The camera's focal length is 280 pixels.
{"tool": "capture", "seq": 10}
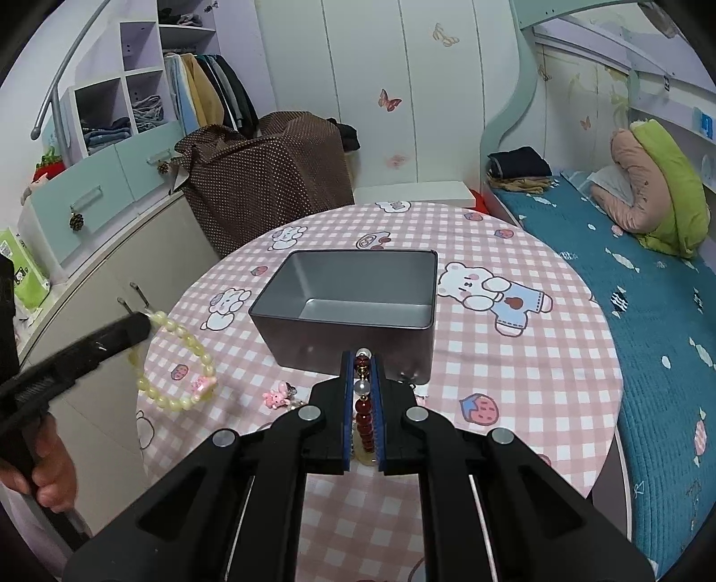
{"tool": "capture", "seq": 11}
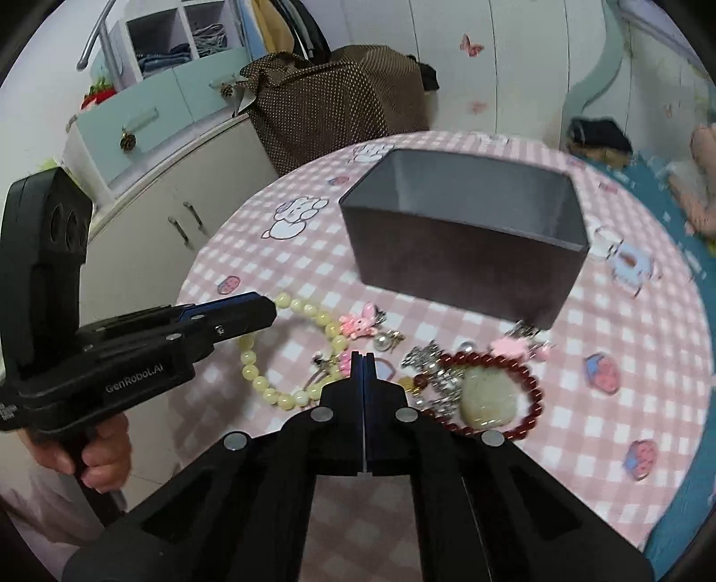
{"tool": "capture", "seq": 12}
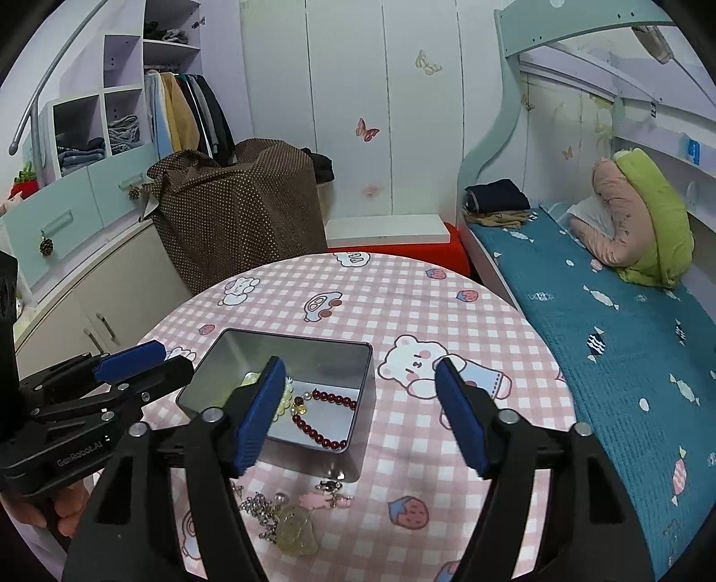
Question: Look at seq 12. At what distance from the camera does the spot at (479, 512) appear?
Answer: Around 140mm.

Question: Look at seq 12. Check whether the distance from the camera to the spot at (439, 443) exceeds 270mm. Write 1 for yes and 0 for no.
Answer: 0

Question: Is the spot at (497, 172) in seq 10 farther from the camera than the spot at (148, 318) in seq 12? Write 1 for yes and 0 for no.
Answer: 1

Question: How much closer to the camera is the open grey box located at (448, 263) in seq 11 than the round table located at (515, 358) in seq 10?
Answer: 60mm.

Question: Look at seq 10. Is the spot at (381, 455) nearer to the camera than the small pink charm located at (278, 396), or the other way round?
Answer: The spot at (381, 455).

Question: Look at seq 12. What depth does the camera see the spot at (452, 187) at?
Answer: Around 1389mm.

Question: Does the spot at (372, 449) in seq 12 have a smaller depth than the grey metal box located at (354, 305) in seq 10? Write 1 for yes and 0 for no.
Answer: 1

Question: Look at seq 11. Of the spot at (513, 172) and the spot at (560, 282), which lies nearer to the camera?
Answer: The spot at (560, 282).

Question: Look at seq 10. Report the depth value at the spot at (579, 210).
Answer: Around 932mm.

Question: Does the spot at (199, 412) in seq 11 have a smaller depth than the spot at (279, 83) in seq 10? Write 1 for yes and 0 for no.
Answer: 1

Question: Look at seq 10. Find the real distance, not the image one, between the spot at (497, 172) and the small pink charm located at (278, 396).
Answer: Around 1361mm.

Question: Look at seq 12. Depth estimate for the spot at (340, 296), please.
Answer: Around 383mm.

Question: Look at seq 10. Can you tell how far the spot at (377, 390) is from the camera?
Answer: Around 96mm.

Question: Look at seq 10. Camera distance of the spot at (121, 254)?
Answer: Around 592mm.

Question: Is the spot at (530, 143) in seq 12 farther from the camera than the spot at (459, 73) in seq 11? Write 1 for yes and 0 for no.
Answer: 1

